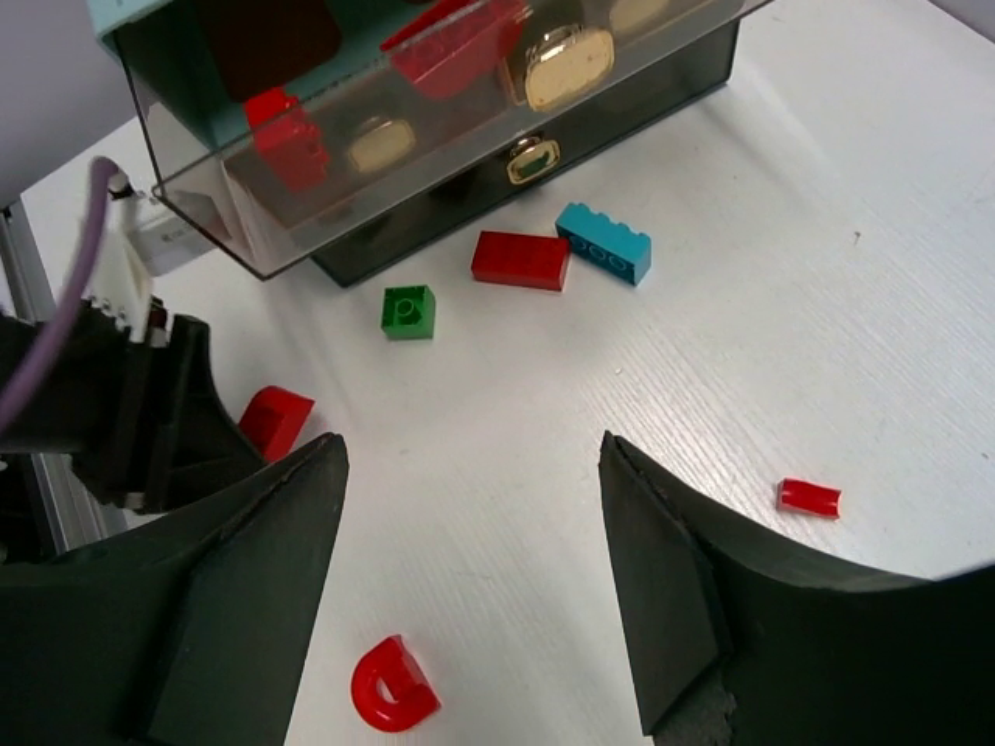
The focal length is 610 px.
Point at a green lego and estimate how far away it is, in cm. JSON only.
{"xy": [409, 306], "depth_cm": 43.2}
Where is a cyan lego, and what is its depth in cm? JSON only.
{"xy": [610, 244], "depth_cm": 39.6}
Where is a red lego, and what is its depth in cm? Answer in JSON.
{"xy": [520, 260], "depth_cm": 42.2}
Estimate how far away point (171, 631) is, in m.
0.071
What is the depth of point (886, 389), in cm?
35.9
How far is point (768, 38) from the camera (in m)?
0.457
